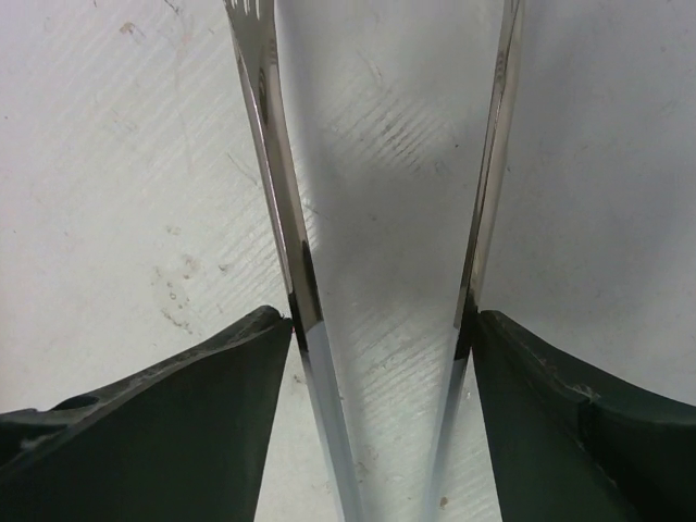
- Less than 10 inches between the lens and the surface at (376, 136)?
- yes
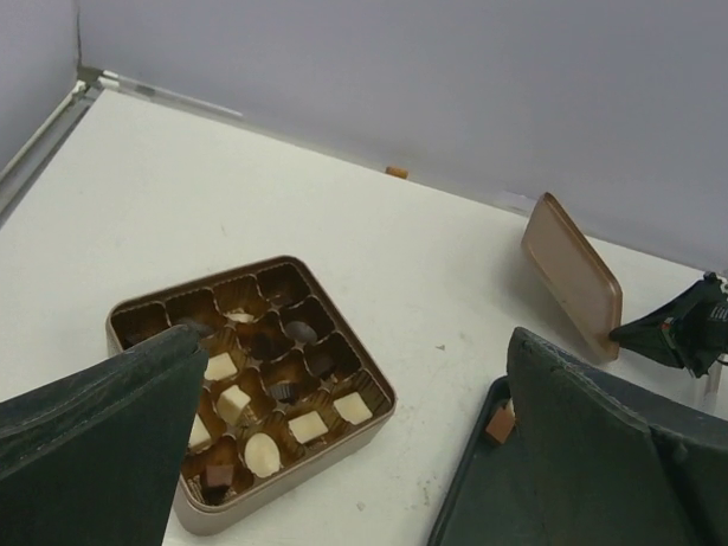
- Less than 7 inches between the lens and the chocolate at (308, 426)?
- no
